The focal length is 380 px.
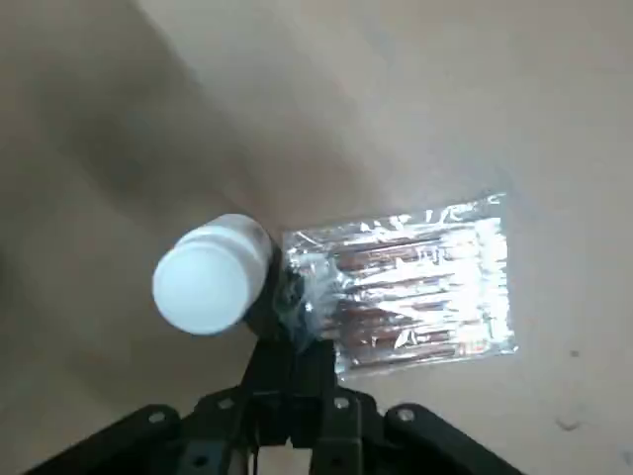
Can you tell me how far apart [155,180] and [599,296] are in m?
0.202

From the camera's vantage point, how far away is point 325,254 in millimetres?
167

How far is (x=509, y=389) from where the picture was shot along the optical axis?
6.98 inches

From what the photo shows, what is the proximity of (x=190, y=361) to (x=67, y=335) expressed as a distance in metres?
0.057

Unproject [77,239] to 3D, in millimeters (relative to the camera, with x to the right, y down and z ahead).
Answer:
(-105, -1, 166)

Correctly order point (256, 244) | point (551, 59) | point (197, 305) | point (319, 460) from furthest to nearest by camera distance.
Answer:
point (551, 59)
point (256, 244)
point (197, 305)
point (319, 460)

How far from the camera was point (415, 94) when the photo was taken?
157 mm

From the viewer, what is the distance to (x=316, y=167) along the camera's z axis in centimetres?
16.2

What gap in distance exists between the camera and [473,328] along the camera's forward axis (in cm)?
17.2

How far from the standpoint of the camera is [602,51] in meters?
0.155

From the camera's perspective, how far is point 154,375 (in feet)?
0.576

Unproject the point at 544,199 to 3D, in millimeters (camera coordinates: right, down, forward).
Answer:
(97, -18, 164)

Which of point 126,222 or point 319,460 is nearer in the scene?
point 319,460

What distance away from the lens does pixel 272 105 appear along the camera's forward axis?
0.158 metres

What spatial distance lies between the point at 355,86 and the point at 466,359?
5.14 inches

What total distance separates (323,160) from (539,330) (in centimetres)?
12.4

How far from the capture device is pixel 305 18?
0.500ft

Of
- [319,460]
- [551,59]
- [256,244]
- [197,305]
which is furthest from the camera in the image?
[551,59]

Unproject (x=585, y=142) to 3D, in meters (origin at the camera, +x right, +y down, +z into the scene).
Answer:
(0.112, -0.042, 0.160)

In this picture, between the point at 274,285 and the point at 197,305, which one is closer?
the point at 197,305

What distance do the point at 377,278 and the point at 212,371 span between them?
0.087 metres

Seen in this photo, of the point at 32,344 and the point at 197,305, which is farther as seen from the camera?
the point at 32,344

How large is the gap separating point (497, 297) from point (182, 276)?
0.134 meters
